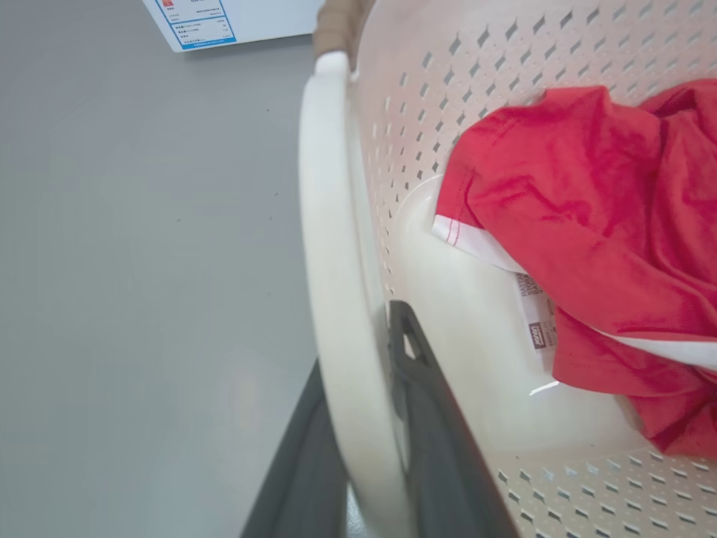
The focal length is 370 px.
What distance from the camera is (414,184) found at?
0.732 feet

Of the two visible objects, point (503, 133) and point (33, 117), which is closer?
point (503, 133)

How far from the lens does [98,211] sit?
0.431 metres

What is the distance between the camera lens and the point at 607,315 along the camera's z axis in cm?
16.8

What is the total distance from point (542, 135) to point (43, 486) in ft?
1.705

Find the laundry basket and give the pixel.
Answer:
(429, 90)

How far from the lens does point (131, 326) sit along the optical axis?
15.52 inches

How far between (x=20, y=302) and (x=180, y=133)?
0.815ft

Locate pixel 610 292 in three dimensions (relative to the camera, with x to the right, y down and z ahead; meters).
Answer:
(0.121, 0.011, 0.167)

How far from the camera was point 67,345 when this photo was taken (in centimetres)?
38.8

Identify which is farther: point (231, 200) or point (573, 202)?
point (231, 200)

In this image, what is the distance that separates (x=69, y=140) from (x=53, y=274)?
169 mm

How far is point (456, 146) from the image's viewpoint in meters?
0.212

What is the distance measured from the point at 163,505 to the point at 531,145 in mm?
435

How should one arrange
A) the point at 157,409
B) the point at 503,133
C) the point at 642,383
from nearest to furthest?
1. the point at 642,383
2. the point at 503,133
3. the point at 157,409

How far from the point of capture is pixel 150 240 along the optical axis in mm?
418

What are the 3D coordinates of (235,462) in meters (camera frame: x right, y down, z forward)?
(-0.118, 0.186, 0.351)

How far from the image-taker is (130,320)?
15.59 inches
